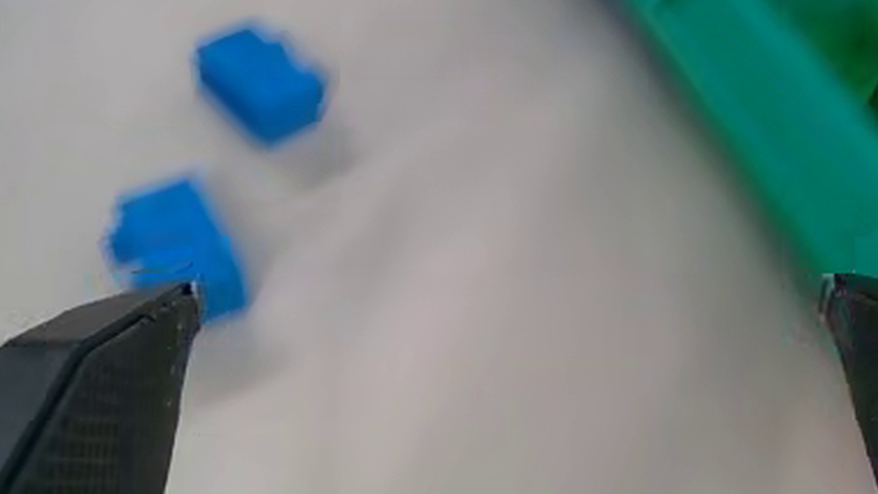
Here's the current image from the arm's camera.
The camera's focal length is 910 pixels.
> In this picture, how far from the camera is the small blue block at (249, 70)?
~238 mm
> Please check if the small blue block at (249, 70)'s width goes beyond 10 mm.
yes
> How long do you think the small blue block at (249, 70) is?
~34 mm
